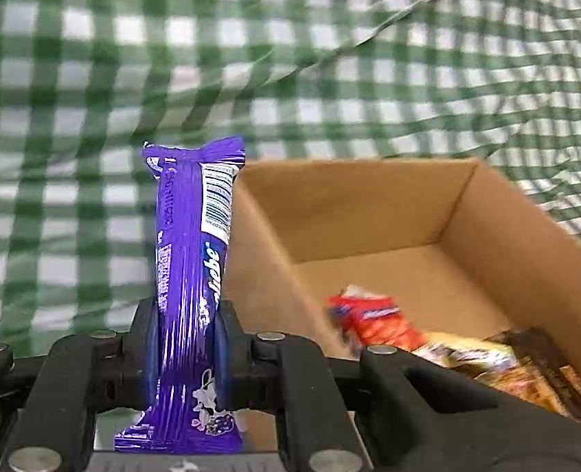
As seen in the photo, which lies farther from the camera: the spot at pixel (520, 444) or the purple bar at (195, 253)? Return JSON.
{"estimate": "purple bar at (195, 253)"}
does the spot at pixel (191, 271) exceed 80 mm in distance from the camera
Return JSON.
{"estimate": true}
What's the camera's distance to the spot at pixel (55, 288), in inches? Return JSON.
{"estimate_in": 15.1}
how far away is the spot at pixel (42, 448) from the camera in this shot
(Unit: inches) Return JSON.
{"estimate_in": 2.4}
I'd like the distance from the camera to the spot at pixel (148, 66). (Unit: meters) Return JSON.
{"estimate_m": 0.506}
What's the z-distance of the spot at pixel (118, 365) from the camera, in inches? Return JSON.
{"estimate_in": 4.0}
